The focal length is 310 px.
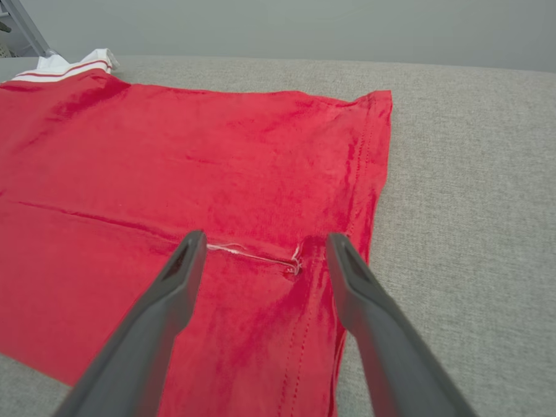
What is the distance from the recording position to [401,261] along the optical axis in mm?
164

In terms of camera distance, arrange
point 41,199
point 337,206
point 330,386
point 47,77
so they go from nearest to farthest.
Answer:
point 330,386, point 337,206, point 41,199, point 47,77

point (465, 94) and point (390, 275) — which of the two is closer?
point (390, 275)

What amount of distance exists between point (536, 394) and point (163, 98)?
308 mm

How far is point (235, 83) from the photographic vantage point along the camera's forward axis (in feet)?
0.942

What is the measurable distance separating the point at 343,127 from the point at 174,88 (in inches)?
6.34

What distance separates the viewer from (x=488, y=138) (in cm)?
21.9

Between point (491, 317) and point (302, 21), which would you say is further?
point (302, 21)

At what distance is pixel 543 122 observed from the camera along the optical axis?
0.228 metres

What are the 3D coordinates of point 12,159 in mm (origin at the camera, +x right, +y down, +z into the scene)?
(-216, -40, 226)

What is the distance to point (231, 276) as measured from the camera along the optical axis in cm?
16.1

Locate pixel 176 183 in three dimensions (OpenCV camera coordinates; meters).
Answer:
(-0.070, -0.017, 0.204)

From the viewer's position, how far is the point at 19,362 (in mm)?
145

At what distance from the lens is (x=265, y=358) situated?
133 mm

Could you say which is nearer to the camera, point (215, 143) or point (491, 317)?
point (491, 317)

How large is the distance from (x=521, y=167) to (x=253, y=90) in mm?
207

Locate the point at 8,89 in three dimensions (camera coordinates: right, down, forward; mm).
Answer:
(-270, -120, 277)

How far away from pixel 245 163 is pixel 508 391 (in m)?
0.180

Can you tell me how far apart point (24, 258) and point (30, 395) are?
0.080 metres

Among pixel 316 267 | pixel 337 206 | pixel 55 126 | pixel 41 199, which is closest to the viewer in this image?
pixel 316 267

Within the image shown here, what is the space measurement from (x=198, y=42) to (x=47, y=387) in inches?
22.62

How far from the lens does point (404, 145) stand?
0.714ft

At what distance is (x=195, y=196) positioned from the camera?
0.641 feet
